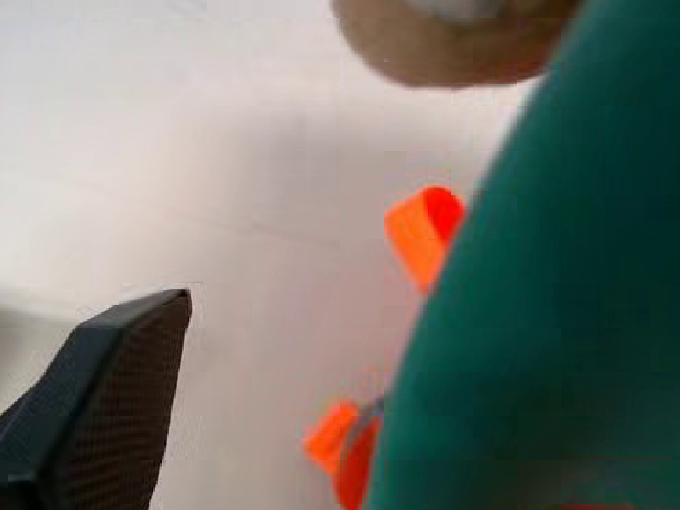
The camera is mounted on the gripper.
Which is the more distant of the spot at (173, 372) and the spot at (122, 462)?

the spot at (173, 372)

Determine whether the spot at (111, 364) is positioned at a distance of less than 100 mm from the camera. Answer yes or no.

yes

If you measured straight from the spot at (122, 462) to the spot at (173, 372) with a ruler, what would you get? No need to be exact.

about 24 mm

